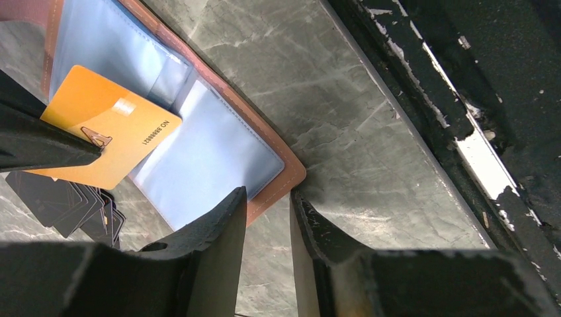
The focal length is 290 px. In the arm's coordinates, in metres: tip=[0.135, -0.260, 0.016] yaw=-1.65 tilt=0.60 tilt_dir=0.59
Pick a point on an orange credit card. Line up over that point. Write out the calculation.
Orange credit card: at (96, 110)
Where the gripper would land: (269, 191)
Offset right in the image ≈ -0.083 m
Offset up in the image ≈ 0.041 m
Image right, in the arm's axes = (cos(yaw), sin(yaw)) = (cos(-1.65), sin(-1.65)) = (-0.079, -0.997)
Image up, in the arm's axes = (-sin(yaw), cos(yaw)) = (0.997, -0.079)
Move = offset right × image right + offset up × image up = -0.083 × (-0.079, -0.997) + 0.041 × (0.997, -0.079) = (0.047, 0.080) m
Goal = tip + move = (0.135, -0.260) + (0.047, 0.080) = (0.182, -0.180) m
Length of the move = √(0.047² + 0.080²) = 0.093 m
Already lined up (within 0.02 m)? 0.093 ≥ 0.02, so no
